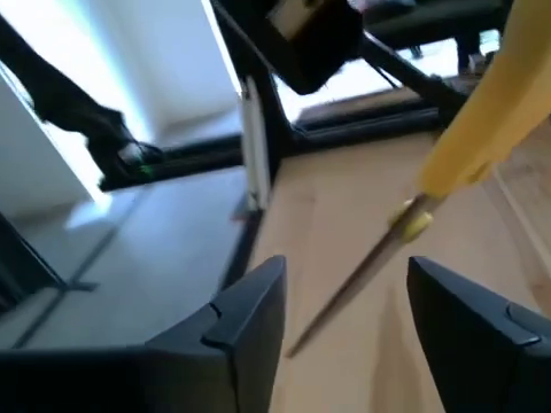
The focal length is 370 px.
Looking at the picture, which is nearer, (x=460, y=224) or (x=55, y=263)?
(x=460, y=224)

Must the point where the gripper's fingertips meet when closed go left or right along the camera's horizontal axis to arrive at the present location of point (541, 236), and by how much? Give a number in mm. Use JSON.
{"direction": "right", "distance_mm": 171}

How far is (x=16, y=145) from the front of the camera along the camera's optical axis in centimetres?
258.0

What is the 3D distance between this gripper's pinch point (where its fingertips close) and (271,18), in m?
0.080

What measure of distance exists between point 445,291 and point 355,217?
26.5 centimetres

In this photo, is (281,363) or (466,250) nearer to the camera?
(281,363)

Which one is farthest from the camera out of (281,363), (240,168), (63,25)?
(63,25)

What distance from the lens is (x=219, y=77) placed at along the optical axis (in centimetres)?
322.2

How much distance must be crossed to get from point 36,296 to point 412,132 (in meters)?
2.144

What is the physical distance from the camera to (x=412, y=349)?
0.712 ft

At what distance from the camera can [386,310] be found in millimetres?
246

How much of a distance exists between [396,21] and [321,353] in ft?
2.118

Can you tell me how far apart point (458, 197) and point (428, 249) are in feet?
0.233

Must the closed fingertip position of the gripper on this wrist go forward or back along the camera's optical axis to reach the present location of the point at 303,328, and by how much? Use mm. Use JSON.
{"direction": "forward", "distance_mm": 150}

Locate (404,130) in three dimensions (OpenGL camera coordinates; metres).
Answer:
(0.156, 0.092, -0.434)

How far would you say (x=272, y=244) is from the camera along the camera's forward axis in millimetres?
348

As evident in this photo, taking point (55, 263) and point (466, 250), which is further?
point (55, 263)

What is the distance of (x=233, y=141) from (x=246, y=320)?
475mm

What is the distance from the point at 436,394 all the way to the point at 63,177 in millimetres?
2963

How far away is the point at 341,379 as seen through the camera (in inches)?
8.56

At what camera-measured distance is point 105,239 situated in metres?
2.282

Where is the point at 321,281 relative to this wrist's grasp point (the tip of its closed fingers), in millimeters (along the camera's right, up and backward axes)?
(14, -40, -181)

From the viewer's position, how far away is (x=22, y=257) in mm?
2000

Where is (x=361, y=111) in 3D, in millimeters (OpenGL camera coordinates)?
(114, 125, -482)

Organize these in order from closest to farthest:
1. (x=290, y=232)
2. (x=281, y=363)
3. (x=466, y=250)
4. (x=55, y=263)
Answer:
(x=281, y=363)
(x=466, y=250)
(x=290, y=232)
(x=55, y=263)

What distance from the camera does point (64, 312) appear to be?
1815mm

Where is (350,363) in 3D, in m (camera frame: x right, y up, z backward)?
(0.046, -0.096, -0.224)
